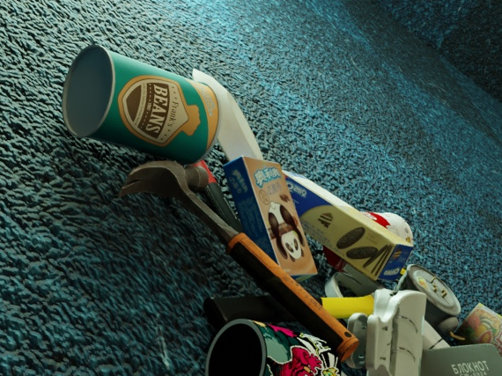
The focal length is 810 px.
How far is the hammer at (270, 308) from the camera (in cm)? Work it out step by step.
Opposite edges: (209, 324), (381, 285)
Real size across the line of sight ≈ 20.3 cm
Size in pixels = √((381 - 209)² + (324 - 285)²) = 176 px
Depth = focal length · real size / size in pixels = 810 · 20.3 / 176 = 93.4 cm
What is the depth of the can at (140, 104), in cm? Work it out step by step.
Opposite edges: (64, 86), (217, 124)
Real size across the line of sight ≈ 17.8 cm
Size in pixels = √((217 - 64)² + (124 - 86)²) = 158 px
Depth = focal length · real size / size in pixels = 810 · 17.8 / 158 = 91.3 cm
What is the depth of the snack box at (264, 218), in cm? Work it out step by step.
Opposite edges: (253, 158), (296, 280)
Real size across the line of sight ≈ 15.5 cm
Size in pixels = √((296 - 253)² + (280 - 158)²) = 129 px
Depth = focal length · real size / size in pixels = 810 · 15.5 / 129 = 97.3 cm
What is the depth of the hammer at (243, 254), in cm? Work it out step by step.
Opposite edges: (129, 172), (358, 342)
Real size across the line of sight ≈ 30.3 cm
Size in pixels = √((358 - 129)² + (342 - 172)²) = 285 px
Depth = focal length · real size / size in pixels = 810 · 30.3 / 285 = 86.1 cm
